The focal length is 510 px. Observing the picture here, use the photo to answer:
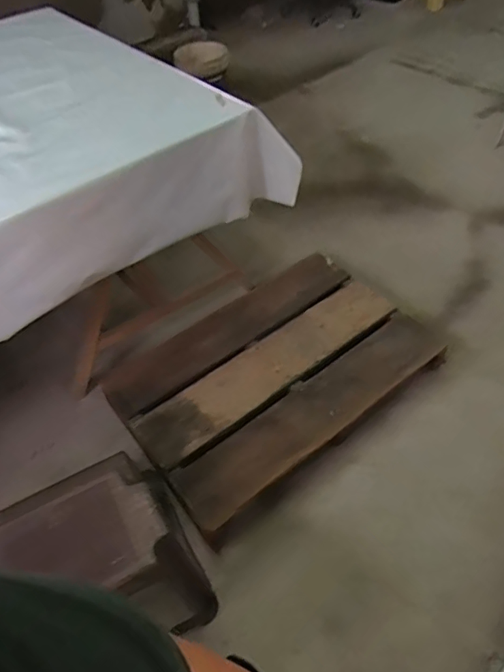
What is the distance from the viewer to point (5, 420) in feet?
5.759

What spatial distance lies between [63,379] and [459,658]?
1.456 metres

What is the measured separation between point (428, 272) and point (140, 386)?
1.310 metres

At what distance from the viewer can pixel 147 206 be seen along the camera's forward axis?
1283mm

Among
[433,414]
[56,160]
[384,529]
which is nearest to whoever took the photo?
[56,160]

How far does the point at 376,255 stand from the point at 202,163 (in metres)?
1.291

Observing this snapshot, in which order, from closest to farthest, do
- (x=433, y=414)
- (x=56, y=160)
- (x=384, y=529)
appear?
(x=56, y=160), (x=384, y=529), (x=433, y=414)

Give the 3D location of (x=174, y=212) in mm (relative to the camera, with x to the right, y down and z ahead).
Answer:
(-206, -330, 1353)

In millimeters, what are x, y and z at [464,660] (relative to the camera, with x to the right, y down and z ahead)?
(480, 735, 1146)

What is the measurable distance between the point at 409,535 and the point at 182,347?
0.927 metres

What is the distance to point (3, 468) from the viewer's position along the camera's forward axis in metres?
1.655

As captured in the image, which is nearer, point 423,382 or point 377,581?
point 377,581

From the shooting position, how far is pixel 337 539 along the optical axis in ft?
4.611

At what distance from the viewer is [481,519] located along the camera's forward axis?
4.603 ft

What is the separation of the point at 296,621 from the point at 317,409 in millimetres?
576

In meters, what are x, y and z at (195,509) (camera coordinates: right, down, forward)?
(-0.154, 0.471, 1.376)

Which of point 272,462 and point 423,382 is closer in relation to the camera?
point 272,462

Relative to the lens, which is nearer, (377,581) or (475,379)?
(377,581)

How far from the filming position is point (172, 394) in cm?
169.7

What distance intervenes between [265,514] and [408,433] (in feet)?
1.689

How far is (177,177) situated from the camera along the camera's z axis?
1280 mm

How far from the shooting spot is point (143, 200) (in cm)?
126.4

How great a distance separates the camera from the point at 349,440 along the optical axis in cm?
158.1
